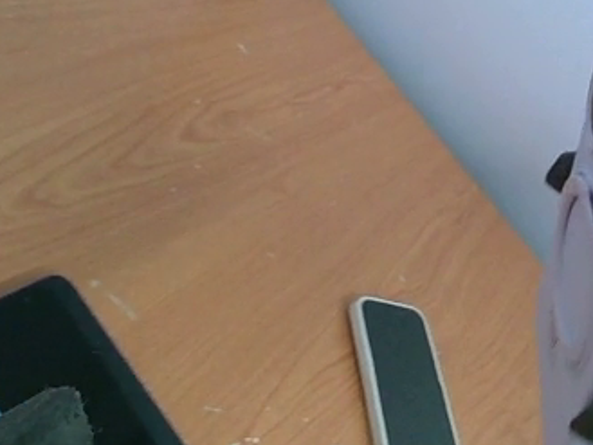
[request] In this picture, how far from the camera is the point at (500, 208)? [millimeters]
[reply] 849 millimeters.
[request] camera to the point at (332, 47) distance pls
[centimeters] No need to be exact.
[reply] 77 centimeters.
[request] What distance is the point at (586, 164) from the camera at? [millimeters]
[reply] 187 millimeters.
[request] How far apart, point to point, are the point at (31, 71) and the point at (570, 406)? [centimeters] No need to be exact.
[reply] 41 centimeters.
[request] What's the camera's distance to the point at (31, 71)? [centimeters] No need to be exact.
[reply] 49 centimeters.
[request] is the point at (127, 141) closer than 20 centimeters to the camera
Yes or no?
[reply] No.
